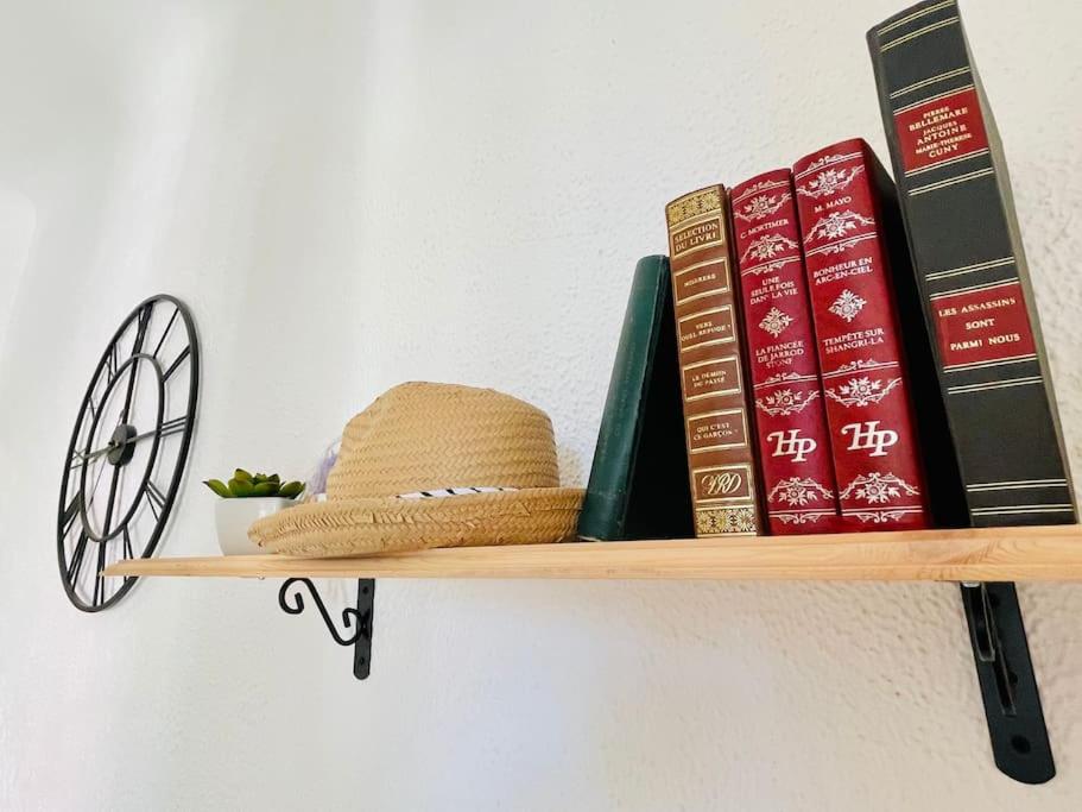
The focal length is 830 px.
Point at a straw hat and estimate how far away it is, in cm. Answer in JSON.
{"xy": [434, 478], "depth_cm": 58.6}
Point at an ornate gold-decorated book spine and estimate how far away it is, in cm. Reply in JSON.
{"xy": [710, 366], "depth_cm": 47.9}
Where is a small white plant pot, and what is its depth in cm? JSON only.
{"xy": [242, 520], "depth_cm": 85.1}
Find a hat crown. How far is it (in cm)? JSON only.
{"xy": [443, 442], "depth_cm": 59.9}
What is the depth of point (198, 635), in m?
1.103
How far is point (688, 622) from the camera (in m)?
0.656
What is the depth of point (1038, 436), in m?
0.375
